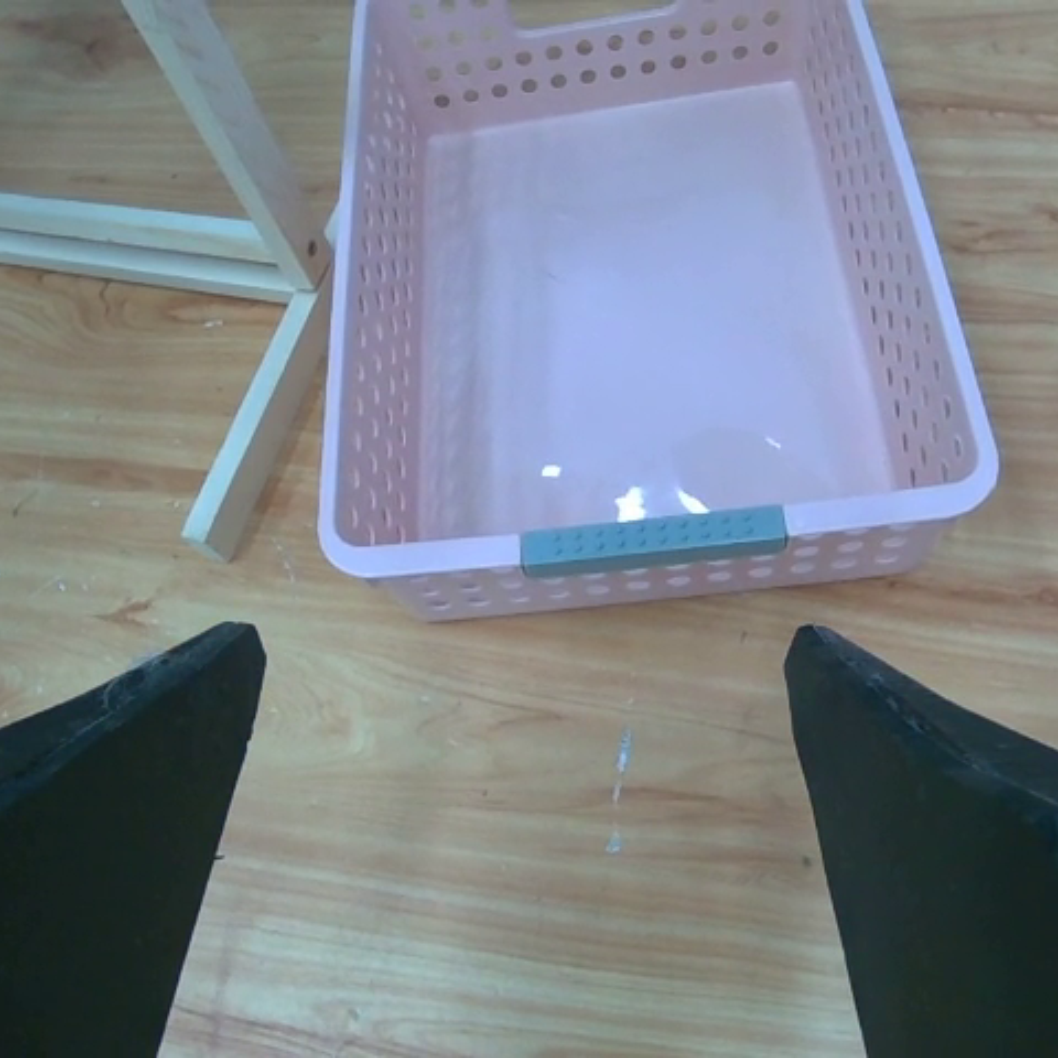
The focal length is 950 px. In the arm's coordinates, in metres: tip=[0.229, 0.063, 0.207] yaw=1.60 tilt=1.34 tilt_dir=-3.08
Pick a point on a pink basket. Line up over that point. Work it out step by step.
Pink basket: pixel (655, 406)
Where the gripper would land: (630, 841)
Gap right in the picture ~ 0.017 m
Gap up in the picture ~ 0.174 m
Picture right, in the arm's axes = (cos(yaw), sin(yaw)) = (cos(1.60), sin(1.60)) = (-0.029, 1.000)
Picture up, in the arm's axes = (-sin(yaw), cos(yaw)) = (-1.000, -0.029)
Move = gap right * picture right + gap up * picture up = 0.017 * (-0.029, 1.000) + 0.174 * (-1.000, -0.029) = (-0.174, 0.012) m
Goal = tip + move = (0.229, 0.063) + (-0.174, 0.012) = (0.055, 0.075) m
Distance to move = sqrt((-0.174)**2 + 0.012**2) = 0.174 m
Lined up to begin with (within 0.02 m)? 0.174 >= 0.02, so no
